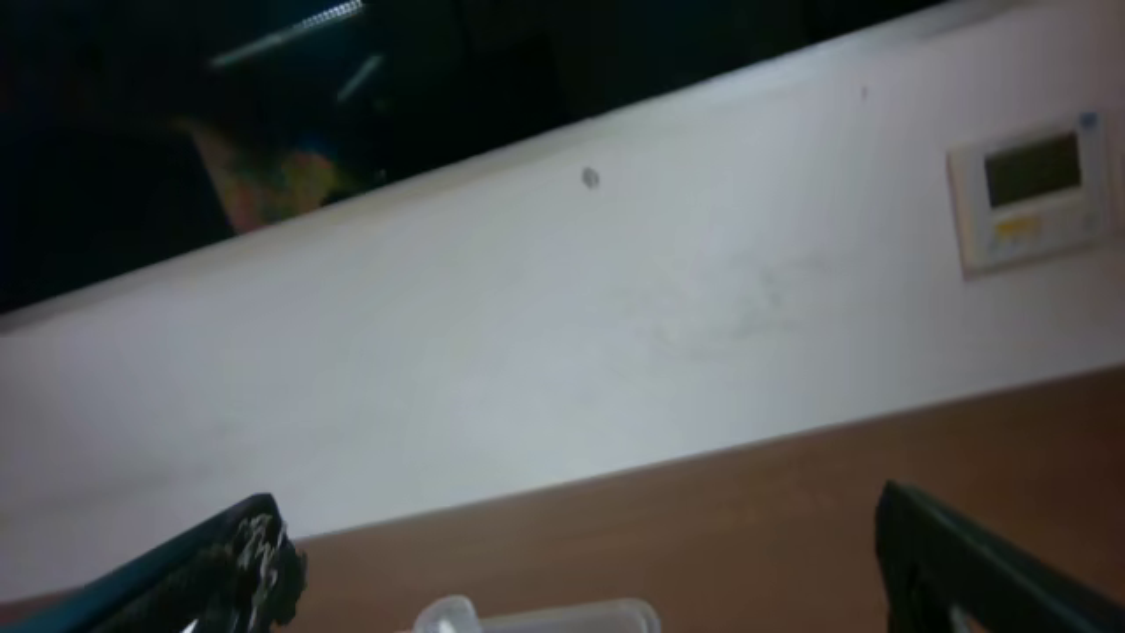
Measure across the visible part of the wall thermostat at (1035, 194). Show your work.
Actual span ≈ 12.2 cm
Edges: (1020, 134), (1050, 253)
Apparent span = sqrt((1050 - 1020)^2 + (253 - 134)^2) = 123 px
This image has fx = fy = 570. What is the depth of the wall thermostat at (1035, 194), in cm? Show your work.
Distance from the camera = focal length * actual span / apparent span = 570 * 12.2 / 123 = 56.5 cm
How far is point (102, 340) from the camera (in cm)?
70.8
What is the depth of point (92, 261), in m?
0.702
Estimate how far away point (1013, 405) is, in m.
0.565
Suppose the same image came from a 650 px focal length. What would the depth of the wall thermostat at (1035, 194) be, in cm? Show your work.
Distance from the camera = focal length * actual span / apparent span = 650 * 12.2 / 123 = 64.5 cm
